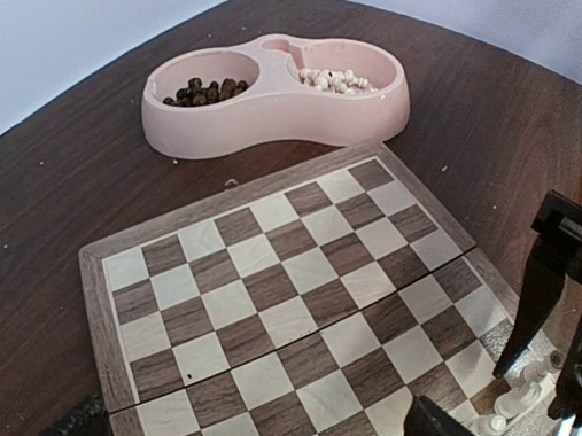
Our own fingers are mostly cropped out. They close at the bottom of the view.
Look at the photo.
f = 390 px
From the wrist cam's viewpoint, getting the tool on the pink double bowl at (278, 109) means going up.
Ignoring sideways offset, the pink double bowl at (278, 109) is ahead of the fingertips along the tool axis by 0.322 m.
The approach depth from the fingertips to the checkered wooden board at (272, 319) is about 0.136 m.
The arm's lateral step to align the jaws with the checkered wooden board at (272, 319) is 0.010 m right.
